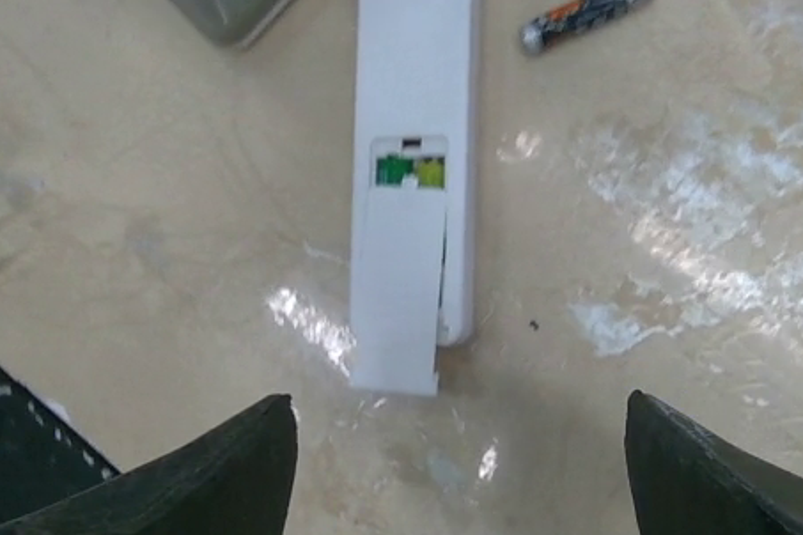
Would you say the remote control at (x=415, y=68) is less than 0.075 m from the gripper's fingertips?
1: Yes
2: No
2

